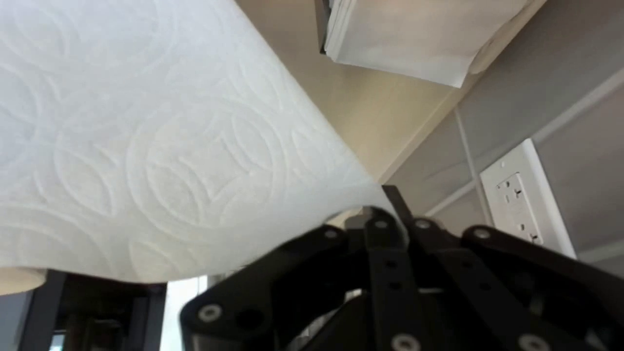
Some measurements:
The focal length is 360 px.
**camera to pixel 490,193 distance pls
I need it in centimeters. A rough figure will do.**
36 cm

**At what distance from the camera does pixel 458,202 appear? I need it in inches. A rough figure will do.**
16 in

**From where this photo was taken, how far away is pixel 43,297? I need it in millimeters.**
2975 mm

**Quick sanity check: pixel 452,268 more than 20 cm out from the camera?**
no

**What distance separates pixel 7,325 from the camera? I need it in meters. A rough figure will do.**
2.71 m

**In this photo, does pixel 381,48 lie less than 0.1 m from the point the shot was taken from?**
no

